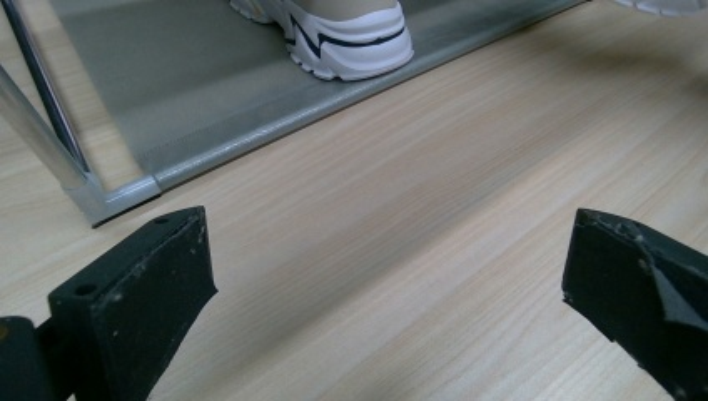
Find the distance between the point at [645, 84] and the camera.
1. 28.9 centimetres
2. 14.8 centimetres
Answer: 1.
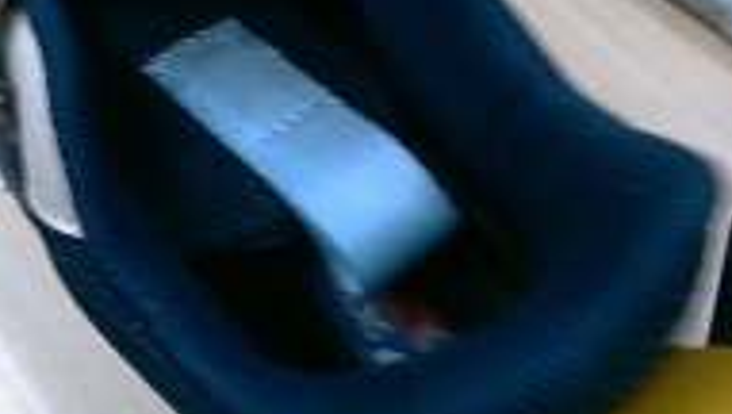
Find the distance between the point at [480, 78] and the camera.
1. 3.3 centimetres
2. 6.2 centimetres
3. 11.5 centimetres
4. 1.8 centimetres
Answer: 3.
